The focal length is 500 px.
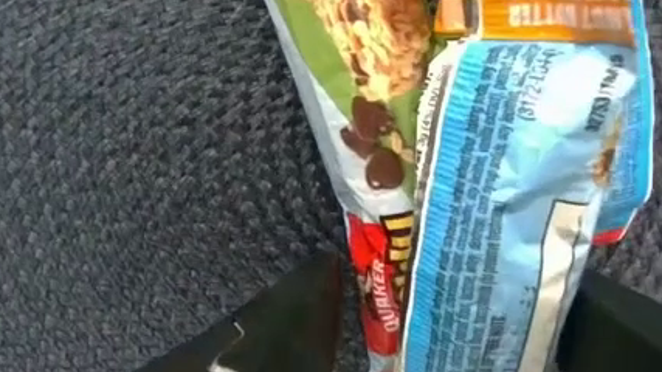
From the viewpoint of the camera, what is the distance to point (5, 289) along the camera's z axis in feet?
0.40

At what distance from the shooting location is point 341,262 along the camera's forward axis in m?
0.12

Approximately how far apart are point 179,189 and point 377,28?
0.191ft

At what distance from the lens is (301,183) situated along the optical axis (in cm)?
11.3

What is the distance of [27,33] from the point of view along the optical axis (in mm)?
109

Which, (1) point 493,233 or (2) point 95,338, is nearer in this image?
(1) point 493,233

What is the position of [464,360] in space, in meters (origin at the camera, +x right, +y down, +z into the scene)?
(0.023, 0.030, 0.083)

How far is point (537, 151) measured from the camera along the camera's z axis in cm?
7.0

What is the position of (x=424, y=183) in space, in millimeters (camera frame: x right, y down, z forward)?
(15, 0, 79)

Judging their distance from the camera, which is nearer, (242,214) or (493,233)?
(493,233)

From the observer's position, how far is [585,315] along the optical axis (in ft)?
0.26

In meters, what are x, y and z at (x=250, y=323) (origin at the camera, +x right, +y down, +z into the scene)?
(-0.011, 0.020, 0.074)

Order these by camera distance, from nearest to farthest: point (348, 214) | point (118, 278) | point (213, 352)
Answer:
1. point (213, 352)
2. point (348, 214)
3. point (118, 278)

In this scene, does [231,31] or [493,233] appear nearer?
[493,233]

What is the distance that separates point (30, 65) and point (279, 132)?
5.2 centimetres

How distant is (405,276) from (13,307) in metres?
0.09

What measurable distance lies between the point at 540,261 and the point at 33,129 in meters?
0.10

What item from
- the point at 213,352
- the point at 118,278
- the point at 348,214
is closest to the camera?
the point at 213,352

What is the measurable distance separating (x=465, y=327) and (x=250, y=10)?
0.07m

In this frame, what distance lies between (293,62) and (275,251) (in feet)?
0.15

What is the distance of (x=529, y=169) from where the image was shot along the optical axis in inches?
2.80

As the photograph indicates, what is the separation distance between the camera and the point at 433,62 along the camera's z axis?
0.260 feet

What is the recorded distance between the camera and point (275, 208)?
115 mm
